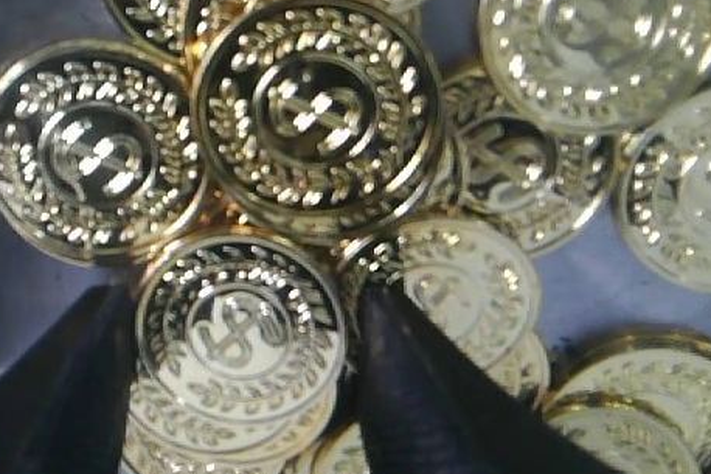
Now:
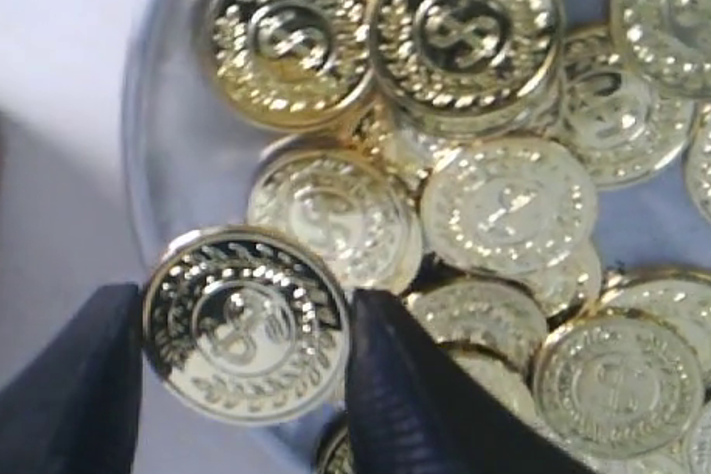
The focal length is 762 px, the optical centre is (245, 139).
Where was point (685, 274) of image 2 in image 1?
[646, 338]
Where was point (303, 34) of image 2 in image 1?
[111, 144]
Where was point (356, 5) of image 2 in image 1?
[168, 95]
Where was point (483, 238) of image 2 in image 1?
hidden
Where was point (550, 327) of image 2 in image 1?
hidden
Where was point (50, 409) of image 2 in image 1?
on the gripper
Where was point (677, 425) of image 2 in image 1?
out of view
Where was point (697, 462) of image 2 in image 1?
out of view
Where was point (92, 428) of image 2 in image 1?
on the gripper
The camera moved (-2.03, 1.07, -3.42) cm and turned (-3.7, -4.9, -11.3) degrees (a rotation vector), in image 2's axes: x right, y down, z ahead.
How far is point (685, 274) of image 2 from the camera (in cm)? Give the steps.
Same point in image 1: (646, 338)
Lens distortion: small
With the camera's turn undone = (646, 338) rotated by (3.7, 4.9, 11.3) degrees = (680, 378)
Disparity in y = 378 - 274 = 104 px
Pixels from centre = 378 - 139 = 239 px
Depth = (focal length * move down - pixels from centre * move ahead) / disparity = (762 * 1.07 - 239 * (-3.42)) / 104 = (815.34 - (-817.38)) / 104 = 1632.72 / 104 = 15.7 cm
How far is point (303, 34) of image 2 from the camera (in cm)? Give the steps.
Same point in image 1: (111, 144)
Lens distortion: small
With the camera's turn undone = (111, 144) rotated by (3.7, 4.9, 11.3) degrees = (183, 75)
Disparity in x = 183 - 303 = -120 px
Pixels from centre = 183 - 245 = -62 px
Depth = (focal length * move right - pixels from centre * move ahead) / disparity = (762 * (-2.03) - (-62) * (-3.42)) / (-120) = (-1546.86 - 212.04) / (-120) = -1758.9 / (-120) = 14.7 cm
